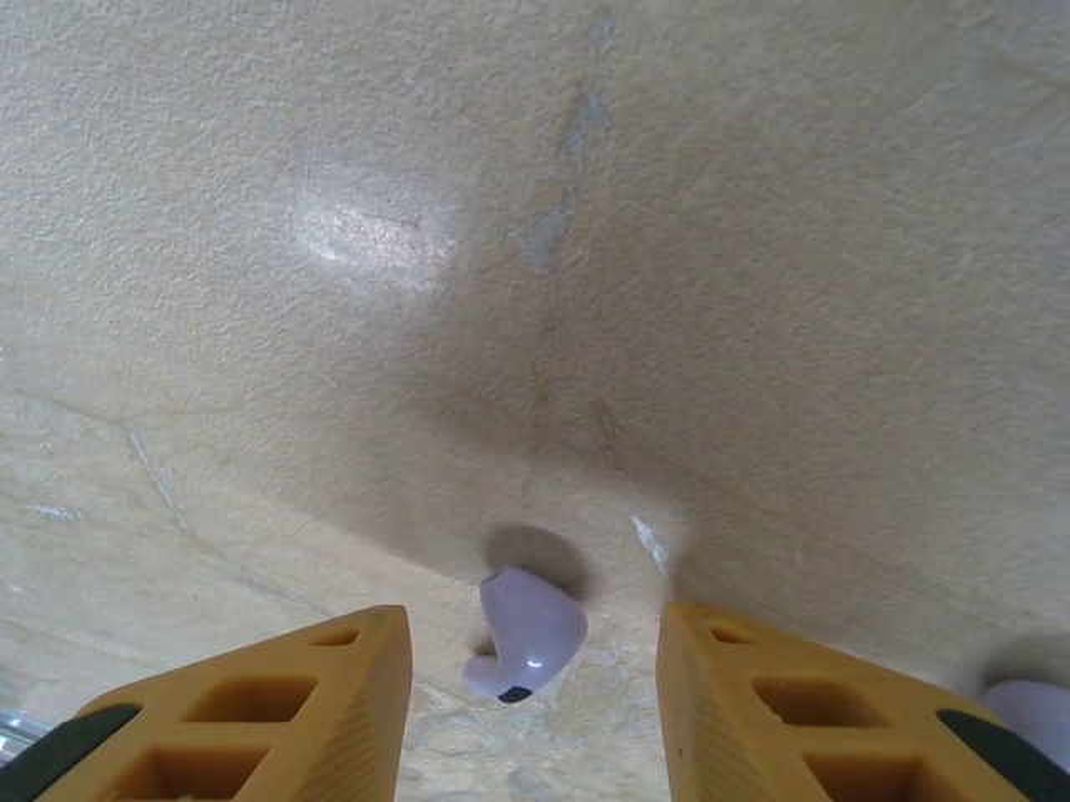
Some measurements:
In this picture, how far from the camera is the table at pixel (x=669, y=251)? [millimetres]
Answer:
68 mm.
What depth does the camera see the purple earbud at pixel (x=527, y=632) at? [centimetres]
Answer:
9.0 cm.
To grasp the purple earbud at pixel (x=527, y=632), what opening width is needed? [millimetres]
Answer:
13 mm.
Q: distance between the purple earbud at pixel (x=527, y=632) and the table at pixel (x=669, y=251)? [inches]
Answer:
2.1 in.
